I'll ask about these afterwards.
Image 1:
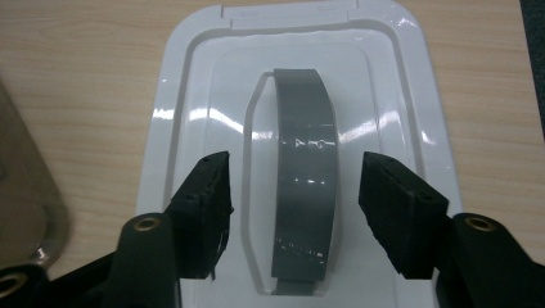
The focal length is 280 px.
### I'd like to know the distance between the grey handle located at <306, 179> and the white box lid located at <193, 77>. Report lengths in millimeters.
119

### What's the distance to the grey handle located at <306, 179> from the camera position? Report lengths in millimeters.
118

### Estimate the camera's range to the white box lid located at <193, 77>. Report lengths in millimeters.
192

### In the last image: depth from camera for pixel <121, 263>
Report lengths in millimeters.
57

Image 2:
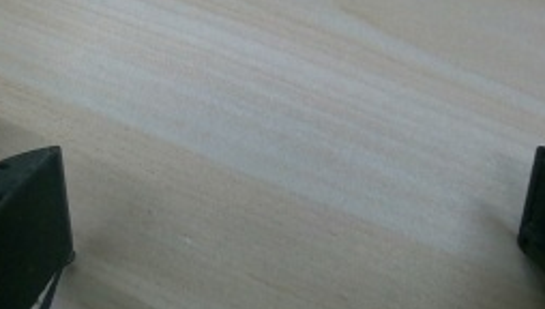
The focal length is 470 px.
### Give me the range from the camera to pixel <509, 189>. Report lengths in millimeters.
105

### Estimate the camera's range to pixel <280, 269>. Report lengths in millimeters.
98

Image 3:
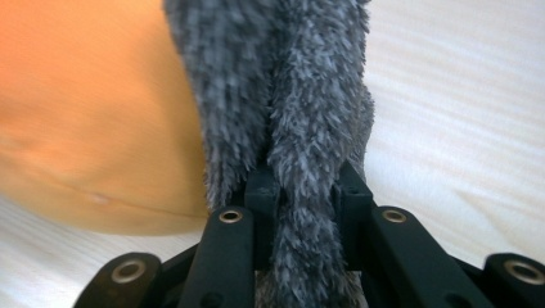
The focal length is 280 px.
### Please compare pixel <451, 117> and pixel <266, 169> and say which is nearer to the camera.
pixel <266, 169>

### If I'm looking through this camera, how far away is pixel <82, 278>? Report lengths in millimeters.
144

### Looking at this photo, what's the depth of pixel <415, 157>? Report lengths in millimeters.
171

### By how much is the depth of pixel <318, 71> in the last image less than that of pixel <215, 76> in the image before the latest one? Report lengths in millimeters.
37

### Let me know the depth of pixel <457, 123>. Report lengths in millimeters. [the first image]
162

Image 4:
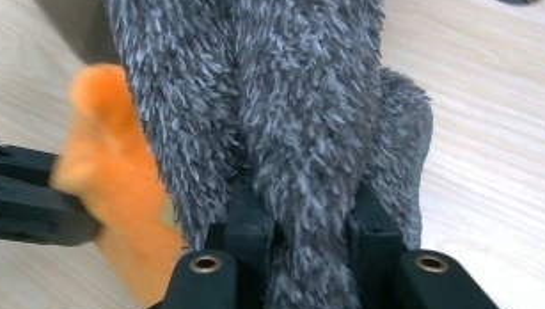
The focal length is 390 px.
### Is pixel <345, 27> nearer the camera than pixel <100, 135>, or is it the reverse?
pixel <345, 27>

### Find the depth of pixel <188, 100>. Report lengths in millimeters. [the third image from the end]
113

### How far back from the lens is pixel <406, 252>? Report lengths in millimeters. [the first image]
73

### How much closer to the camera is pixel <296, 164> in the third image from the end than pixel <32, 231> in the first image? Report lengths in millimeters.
60

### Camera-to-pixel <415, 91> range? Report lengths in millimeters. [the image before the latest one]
187

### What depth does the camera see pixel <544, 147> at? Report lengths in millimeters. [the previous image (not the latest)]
175

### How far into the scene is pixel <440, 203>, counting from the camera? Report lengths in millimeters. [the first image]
67

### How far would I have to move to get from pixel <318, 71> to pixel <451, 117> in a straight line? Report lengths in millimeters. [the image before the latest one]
146

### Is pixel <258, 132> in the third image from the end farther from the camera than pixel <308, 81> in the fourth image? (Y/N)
Y

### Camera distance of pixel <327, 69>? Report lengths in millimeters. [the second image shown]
117

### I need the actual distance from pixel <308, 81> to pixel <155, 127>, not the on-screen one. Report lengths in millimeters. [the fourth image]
37

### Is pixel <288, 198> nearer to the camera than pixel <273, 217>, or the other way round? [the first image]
pixel <288, 198>

